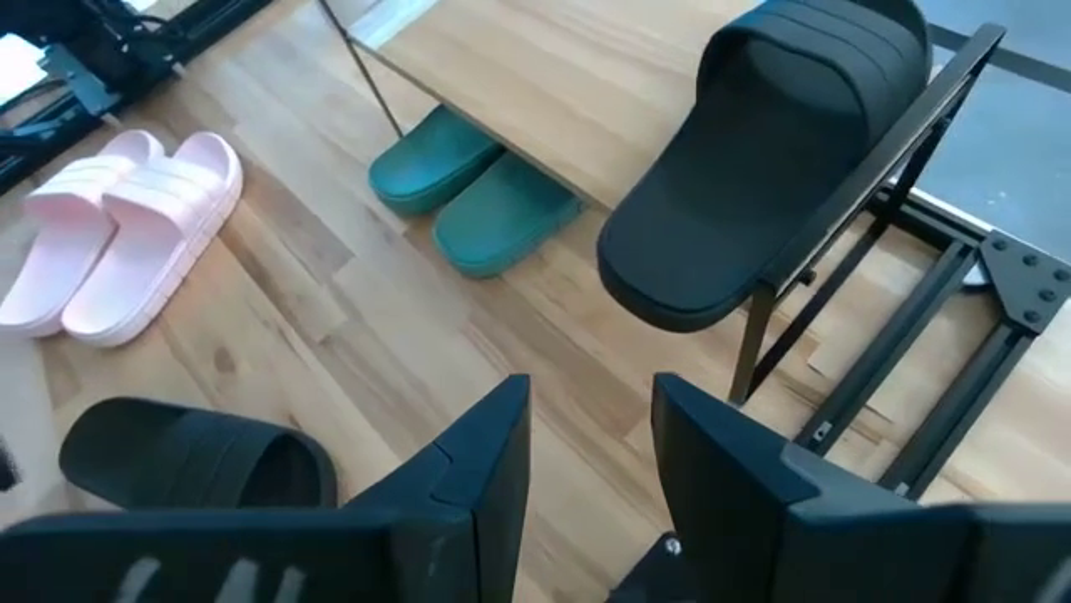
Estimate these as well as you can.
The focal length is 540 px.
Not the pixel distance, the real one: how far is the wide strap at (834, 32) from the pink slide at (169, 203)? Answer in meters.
Measured point to point, the wide strap at (834, 32) and the pink slide at (169, 203) are 0.578 m apart.
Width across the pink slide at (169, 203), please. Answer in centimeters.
The pink slide at (169, 203) has a width of 10.8 cm.
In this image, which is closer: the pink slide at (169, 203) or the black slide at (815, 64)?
Checking the pink slide at (169, 203) against the black slide at (815, 64), the one with less depth is the black slide.
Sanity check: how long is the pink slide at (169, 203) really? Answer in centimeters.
The length of the pink slide at (169, 203) is about 24.8 cm.
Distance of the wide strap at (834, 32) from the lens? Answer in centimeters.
In camera coordinates, the wide strap at (834, 32) has a depth of 26.6 cm.
